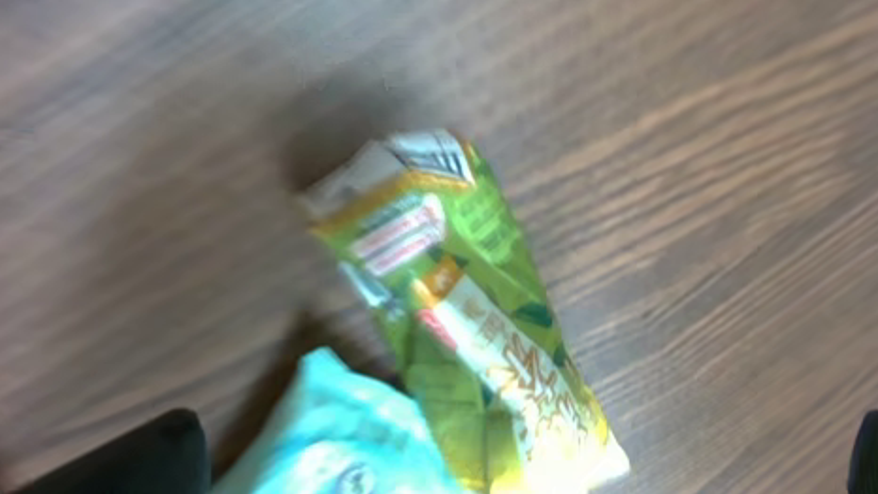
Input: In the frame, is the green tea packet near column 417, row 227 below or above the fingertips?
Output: above
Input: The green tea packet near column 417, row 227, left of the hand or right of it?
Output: left
